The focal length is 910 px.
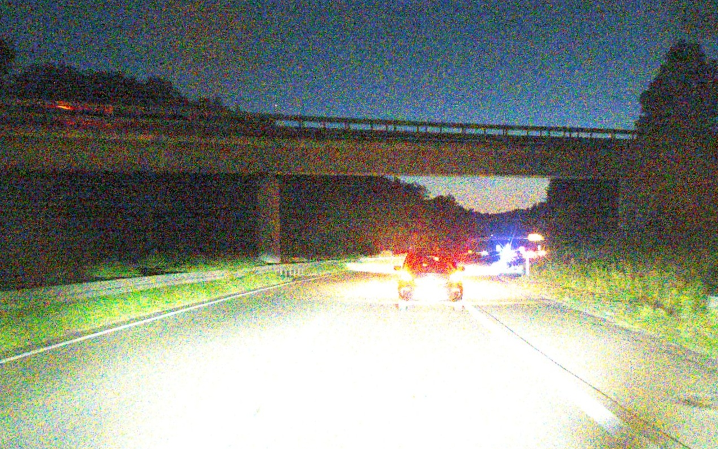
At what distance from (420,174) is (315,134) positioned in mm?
8033

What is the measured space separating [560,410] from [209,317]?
40.1ft

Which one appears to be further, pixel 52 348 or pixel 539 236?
pixel 539 236

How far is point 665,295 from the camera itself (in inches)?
915

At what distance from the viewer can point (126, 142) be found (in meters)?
39.7

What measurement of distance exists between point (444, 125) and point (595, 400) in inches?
1574

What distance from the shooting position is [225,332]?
1637cm

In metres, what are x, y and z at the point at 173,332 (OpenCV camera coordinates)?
(-3.29, 1.84, 16.21)

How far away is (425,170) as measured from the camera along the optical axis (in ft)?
160

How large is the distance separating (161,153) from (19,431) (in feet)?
116

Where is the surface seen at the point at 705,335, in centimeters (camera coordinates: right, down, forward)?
(581, 177, 1494)

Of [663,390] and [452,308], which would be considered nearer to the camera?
[663,390]

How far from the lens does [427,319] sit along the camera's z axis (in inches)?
775

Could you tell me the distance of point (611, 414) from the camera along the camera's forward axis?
8.49 meters

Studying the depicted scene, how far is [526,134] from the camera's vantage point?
165 ft

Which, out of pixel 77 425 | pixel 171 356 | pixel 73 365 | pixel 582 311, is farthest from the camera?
pixel 582 311

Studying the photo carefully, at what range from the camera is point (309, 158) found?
45.7 m

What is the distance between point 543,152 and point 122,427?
43529 millimetres

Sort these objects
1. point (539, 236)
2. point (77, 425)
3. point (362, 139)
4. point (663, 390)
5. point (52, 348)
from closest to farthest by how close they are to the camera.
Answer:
point (77, 425) < point (663, 390) < point (52, 348) < point (362, 139) < point (539, 236)

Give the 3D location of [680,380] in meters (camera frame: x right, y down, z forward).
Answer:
(3.94, 1.82, 10.93)

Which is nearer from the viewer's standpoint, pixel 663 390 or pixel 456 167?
pixel 663 390

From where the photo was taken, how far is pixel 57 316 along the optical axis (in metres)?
15.6

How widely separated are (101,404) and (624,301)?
1893 centimetres
